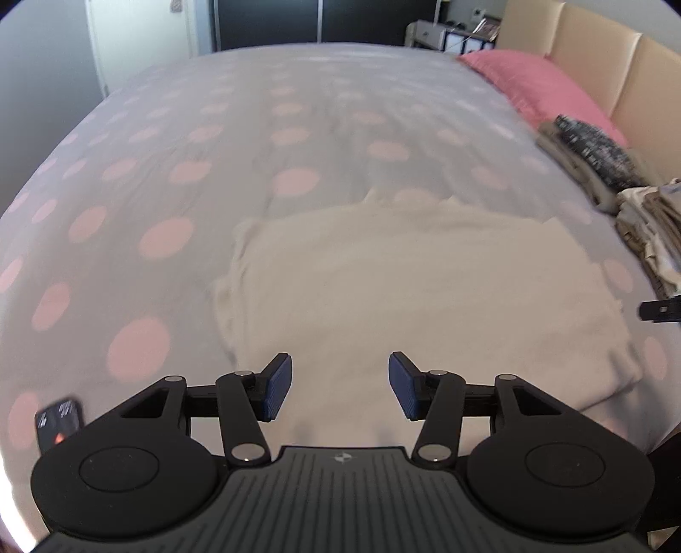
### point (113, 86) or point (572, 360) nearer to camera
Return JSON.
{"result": "point (572, 360)"}

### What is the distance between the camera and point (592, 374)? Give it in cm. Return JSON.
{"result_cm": 26.8}

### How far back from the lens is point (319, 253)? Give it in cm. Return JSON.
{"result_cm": 34.4}

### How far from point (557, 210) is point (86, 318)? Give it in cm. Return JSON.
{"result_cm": 72.3}

